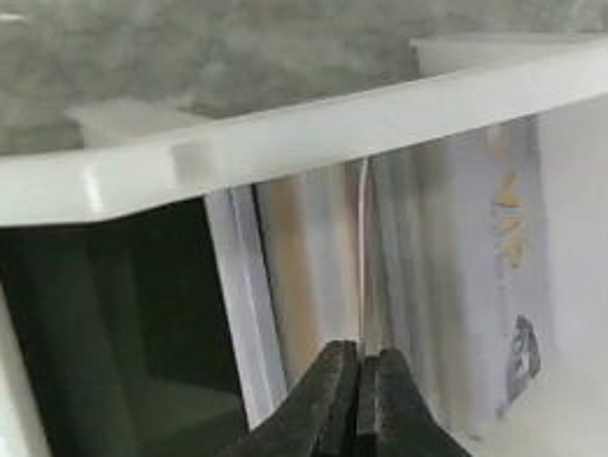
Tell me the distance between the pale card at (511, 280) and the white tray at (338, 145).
119 mm

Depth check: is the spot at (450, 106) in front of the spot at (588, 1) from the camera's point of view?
yes

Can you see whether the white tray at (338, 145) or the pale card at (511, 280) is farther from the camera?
the pale card

